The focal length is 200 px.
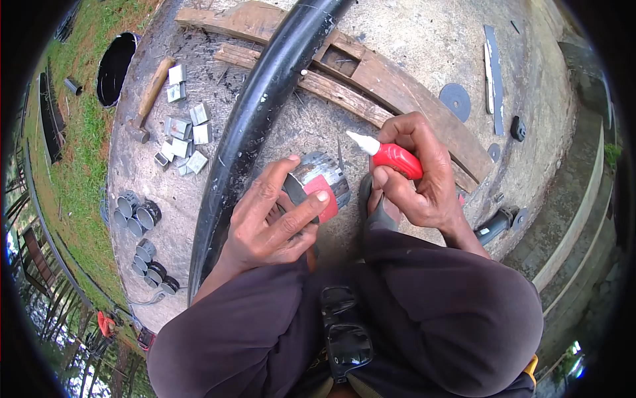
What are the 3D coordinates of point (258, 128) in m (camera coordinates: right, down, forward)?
(-0.083, -0.102, 0.261)

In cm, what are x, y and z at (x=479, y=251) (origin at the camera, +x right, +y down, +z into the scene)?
(23.7, 7.3, 22.3)

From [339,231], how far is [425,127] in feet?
1.24

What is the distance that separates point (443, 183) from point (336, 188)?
107mm

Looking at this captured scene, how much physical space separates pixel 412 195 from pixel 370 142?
5.9 cm

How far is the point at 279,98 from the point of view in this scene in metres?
0.25

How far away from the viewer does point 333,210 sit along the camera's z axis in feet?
0.71

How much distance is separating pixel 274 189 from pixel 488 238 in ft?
2.10

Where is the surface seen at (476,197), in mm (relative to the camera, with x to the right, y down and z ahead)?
(456, -11, 458)

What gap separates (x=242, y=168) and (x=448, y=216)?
0.28 meters

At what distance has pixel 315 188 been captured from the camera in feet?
0.65

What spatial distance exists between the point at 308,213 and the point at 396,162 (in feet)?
0.29

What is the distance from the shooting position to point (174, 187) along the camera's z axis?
0.41 metres

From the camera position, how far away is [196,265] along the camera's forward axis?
1.275 feet

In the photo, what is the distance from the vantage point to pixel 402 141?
17.9cm

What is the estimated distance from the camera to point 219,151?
279 millimetres

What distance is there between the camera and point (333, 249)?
517 mm

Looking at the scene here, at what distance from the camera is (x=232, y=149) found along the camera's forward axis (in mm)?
271
